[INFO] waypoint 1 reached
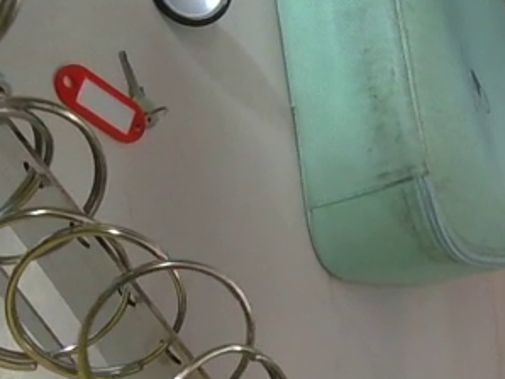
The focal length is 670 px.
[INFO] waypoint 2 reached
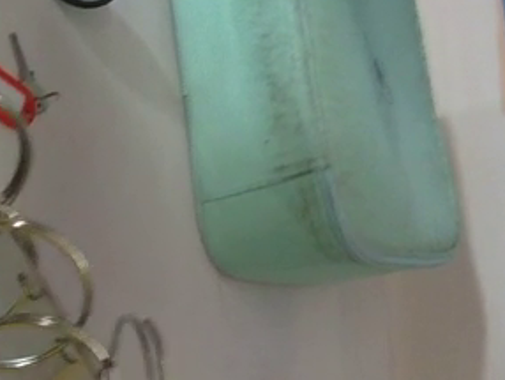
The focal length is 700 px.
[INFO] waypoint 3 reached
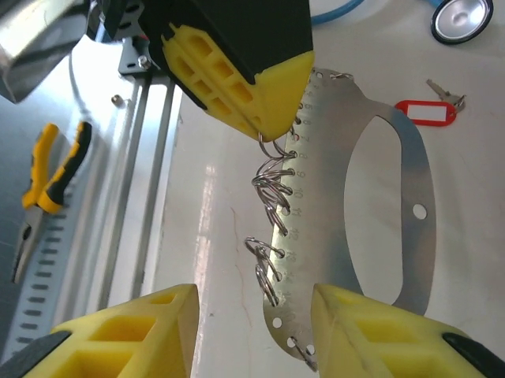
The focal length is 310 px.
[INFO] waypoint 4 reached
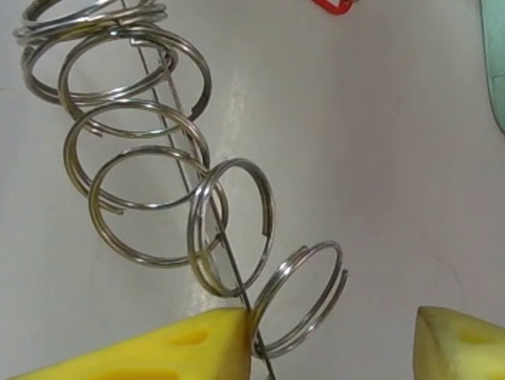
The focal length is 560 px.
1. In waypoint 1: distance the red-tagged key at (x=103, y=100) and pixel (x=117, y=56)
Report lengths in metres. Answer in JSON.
{"answer_m": 0.030}
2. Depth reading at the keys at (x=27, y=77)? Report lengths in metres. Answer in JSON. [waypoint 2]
{"answer_m": 0.321}
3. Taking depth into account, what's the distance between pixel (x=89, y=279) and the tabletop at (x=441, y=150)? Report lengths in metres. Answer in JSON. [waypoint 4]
{"answer_m": 0.223}
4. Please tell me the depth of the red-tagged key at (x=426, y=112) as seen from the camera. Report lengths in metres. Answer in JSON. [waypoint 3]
{"answer_m": 0.262}
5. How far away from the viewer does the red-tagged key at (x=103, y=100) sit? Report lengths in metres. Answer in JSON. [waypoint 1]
{"answer_m": 0.316}
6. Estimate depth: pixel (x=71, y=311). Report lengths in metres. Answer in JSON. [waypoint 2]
{"answer_m": 0.312}
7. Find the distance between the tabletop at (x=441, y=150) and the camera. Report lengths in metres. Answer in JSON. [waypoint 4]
{"answer_m": 0.340}
